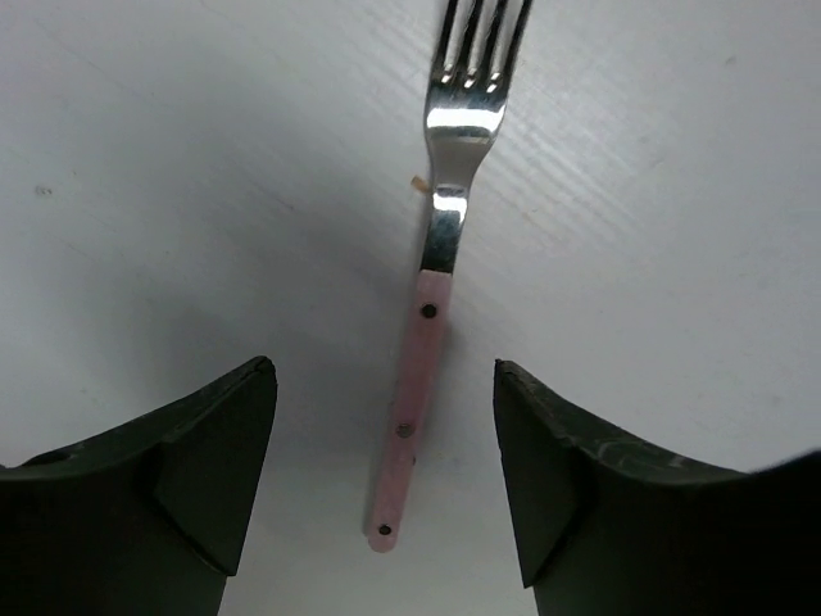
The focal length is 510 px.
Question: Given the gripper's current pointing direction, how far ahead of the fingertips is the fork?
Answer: 68 mm.

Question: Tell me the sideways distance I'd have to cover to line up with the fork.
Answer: Right: 25 mm.

